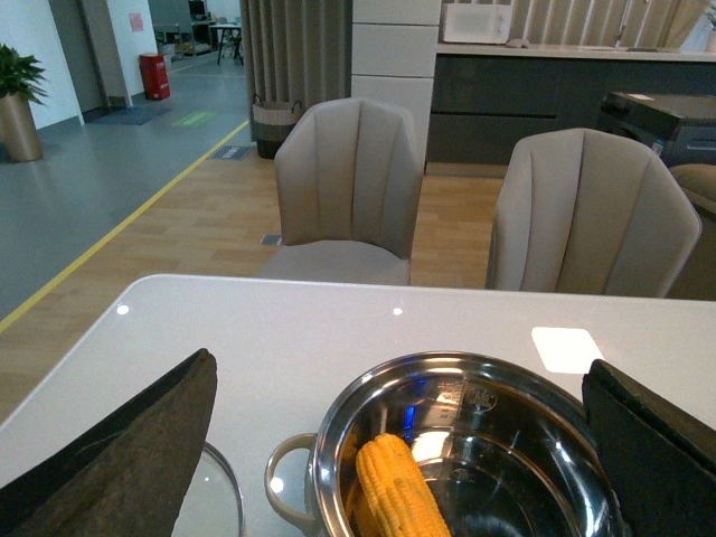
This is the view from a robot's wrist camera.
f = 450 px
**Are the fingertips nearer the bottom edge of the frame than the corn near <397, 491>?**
no

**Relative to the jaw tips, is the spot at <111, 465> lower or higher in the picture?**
lower

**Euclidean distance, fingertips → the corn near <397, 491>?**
~10.8 in

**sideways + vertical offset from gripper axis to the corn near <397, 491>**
right: 0.9 in; down: 9.5 in

